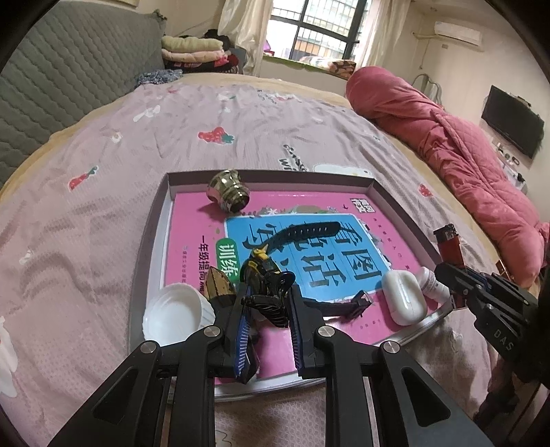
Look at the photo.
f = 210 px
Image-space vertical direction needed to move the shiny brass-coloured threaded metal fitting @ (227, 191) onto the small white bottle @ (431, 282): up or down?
down

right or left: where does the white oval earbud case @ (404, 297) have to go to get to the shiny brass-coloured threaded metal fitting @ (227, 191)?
left

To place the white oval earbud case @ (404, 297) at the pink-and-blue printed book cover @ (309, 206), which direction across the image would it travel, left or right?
left

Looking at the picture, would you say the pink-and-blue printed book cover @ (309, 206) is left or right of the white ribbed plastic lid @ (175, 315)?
right

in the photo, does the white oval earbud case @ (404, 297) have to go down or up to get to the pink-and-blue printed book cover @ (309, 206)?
up

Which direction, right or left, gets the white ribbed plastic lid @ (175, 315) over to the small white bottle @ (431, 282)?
right

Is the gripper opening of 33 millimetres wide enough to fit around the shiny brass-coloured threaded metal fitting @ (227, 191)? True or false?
false

